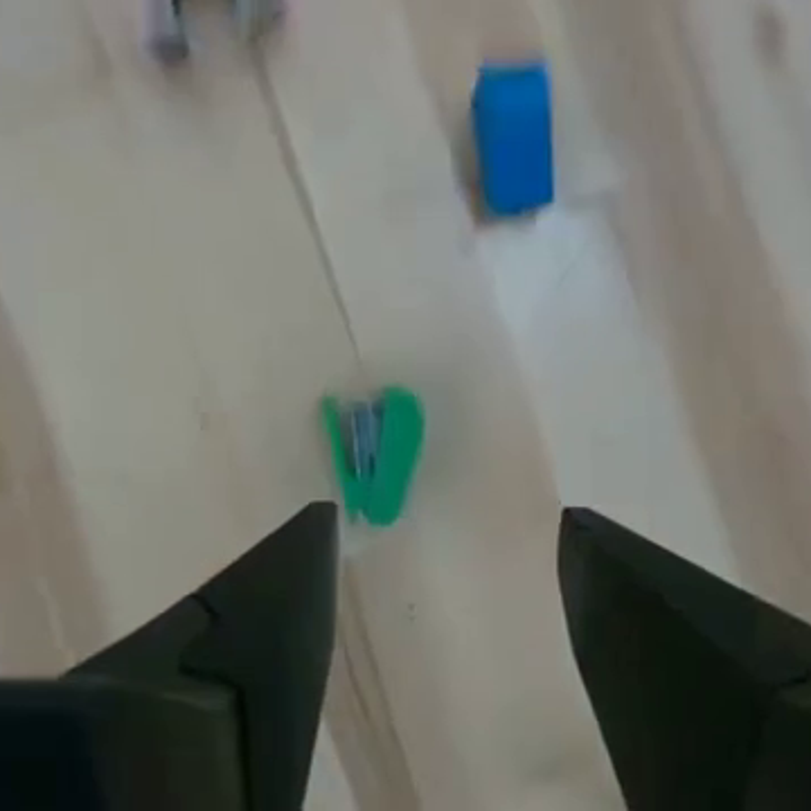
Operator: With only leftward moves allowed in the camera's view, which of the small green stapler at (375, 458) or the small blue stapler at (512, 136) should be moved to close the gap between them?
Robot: the small blue stapler
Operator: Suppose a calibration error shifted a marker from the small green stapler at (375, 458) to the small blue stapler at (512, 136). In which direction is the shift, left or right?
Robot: right
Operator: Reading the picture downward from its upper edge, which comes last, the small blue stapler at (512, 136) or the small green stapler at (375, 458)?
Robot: the small green stapler
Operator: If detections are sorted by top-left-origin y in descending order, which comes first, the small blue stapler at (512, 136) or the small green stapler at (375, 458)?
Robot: the small green stapler
